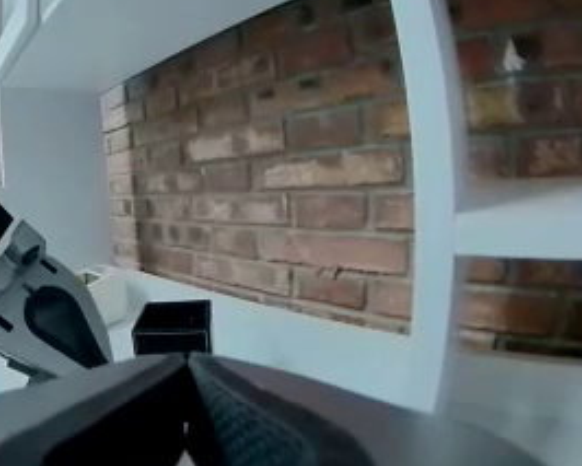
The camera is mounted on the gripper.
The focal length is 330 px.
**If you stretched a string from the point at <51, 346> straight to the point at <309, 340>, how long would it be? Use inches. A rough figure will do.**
13 inches

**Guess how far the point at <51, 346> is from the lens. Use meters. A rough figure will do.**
0.19 meters

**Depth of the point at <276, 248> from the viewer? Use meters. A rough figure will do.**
0.54 meters

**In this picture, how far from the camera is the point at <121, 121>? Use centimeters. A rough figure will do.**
71 centimeters

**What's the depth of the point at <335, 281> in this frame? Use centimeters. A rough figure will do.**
50 centimeters

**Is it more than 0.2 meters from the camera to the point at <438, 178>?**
No

